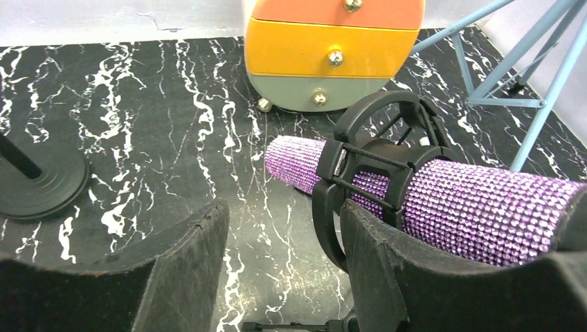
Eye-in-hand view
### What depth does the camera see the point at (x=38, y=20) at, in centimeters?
It's roughly 49.0 centimeters from the lens.

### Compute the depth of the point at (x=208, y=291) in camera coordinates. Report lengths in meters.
The depth is 0.112 meters.

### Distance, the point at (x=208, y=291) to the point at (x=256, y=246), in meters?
Roughly 0.277 meters in a straight line.

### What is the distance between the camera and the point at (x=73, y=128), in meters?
The camera is 0.430 meters from the point at (x=73, y=128).

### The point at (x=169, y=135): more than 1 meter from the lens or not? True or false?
false

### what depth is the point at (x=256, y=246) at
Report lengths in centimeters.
Maybe 38.4 centimeters.

